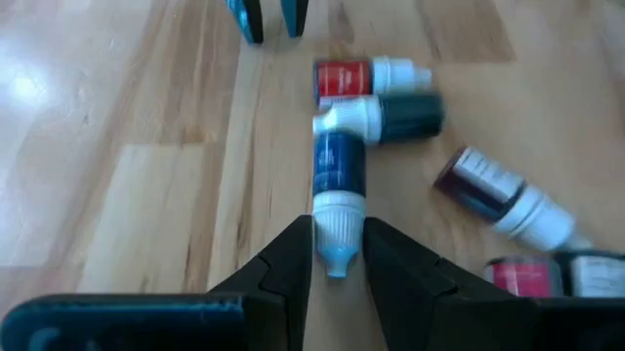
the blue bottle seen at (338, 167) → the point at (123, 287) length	8.5 cm
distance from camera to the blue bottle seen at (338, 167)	10.9 cm
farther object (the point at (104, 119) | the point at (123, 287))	the point at (104, 119)
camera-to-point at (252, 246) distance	11.4 cm
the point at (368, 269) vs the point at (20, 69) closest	the point at (368, 269)
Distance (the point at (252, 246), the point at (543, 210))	9.8 cm
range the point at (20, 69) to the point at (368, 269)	19.7 cm
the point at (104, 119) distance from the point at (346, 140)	11.3 cm
